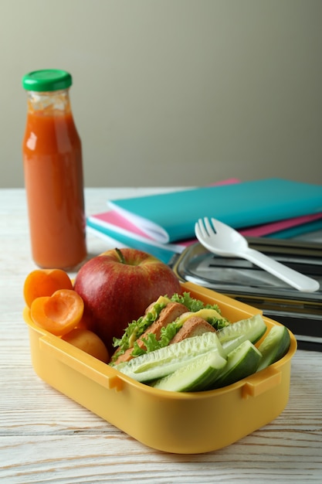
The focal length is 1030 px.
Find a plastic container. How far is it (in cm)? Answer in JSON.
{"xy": [165, 406], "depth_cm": 64.7}
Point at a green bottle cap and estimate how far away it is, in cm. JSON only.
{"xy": [47, 80], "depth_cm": 91.6}
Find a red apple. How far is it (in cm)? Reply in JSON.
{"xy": [121, 289], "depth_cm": 77.6}
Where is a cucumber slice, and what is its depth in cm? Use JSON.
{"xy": [170, 357], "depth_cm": 67.0}
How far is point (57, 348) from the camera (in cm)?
71.2
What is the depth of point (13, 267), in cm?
100.6
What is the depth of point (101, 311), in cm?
77.8
